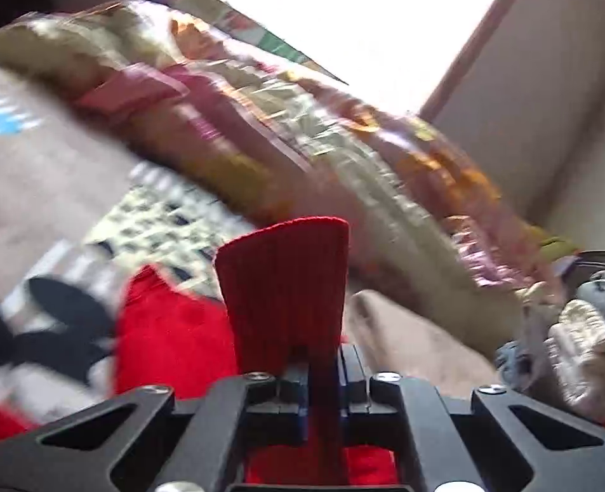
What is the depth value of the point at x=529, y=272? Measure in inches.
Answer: 45
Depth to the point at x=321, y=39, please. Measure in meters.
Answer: 1.81
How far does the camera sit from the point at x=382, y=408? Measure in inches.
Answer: 4
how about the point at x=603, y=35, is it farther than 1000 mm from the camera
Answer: Yes.
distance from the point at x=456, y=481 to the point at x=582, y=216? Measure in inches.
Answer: 86
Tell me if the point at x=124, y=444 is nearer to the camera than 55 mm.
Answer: No.
